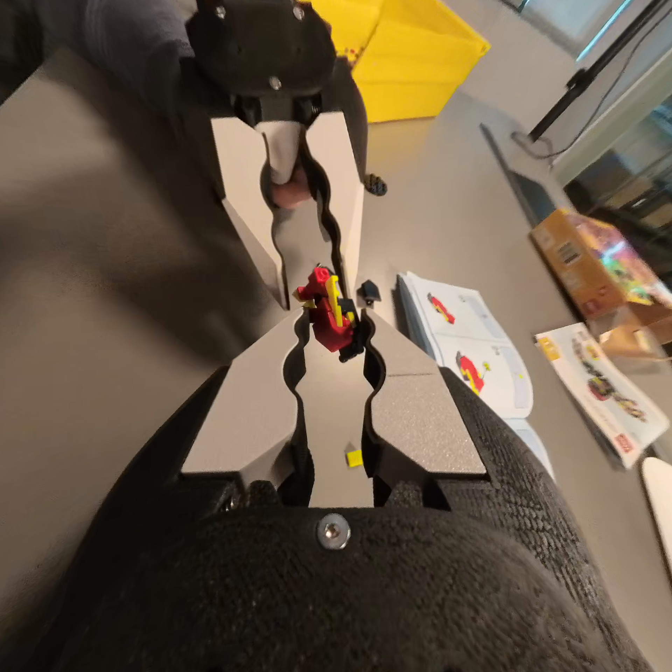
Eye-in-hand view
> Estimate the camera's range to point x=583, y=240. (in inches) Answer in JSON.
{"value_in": 14.2}
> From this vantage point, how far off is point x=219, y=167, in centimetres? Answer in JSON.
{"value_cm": 14.4}
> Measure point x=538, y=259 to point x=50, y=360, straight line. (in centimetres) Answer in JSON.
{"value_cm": 51.2}
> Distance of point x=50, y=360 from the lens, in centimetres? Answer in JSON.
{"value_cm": 14.3}
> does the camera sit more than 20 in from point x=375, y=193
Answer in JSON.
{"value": false}
